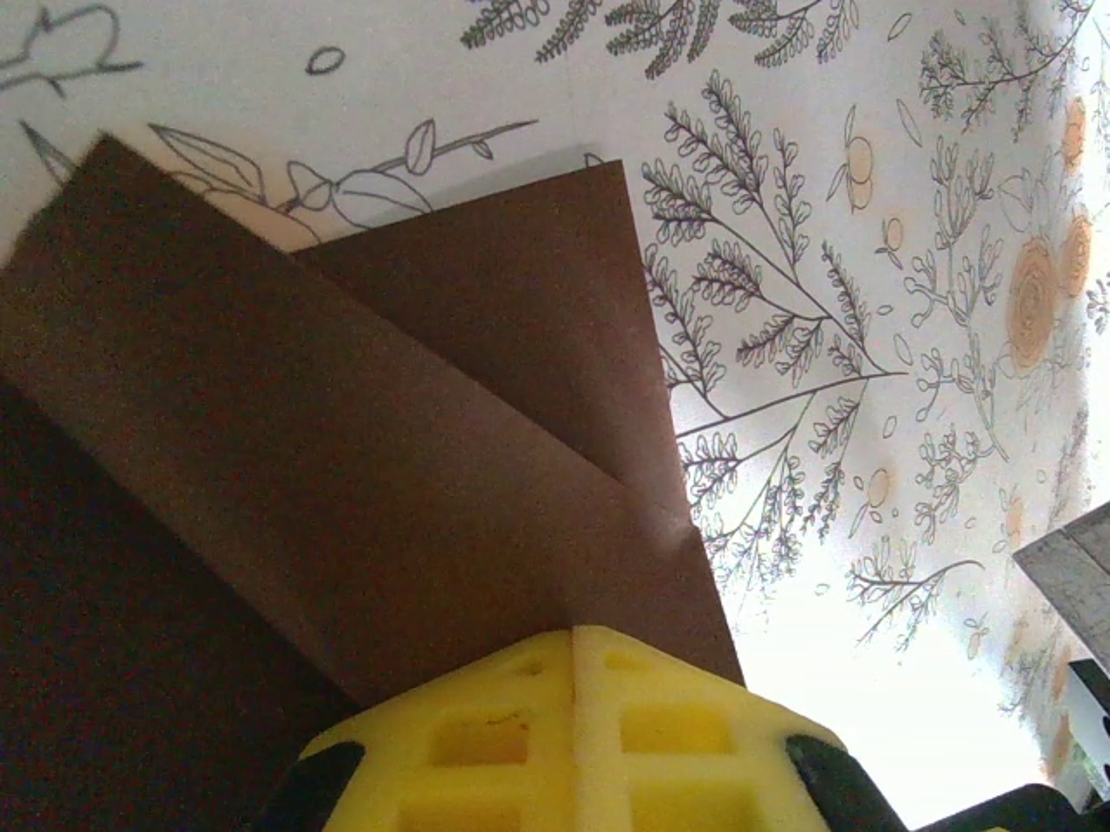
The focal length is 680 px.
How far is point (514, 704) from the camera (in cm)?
7.2
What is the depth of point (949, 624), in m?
0.186
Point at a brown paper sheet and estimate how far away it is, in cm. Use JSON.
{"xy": [403, 520], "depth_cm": 7.6}
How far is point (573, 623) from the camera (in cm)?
9.3
